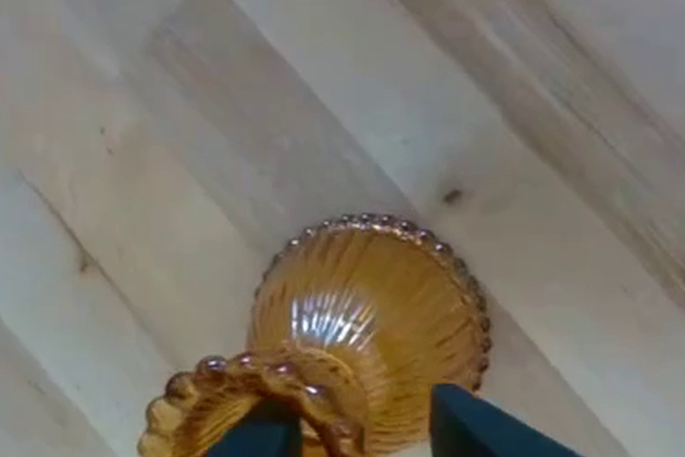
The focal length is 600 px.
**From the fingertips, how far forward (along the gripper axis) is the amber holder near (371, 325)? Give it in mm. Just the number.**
25

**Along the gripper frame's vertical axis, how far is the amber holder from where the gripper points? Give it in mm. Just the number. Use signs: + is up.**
+8

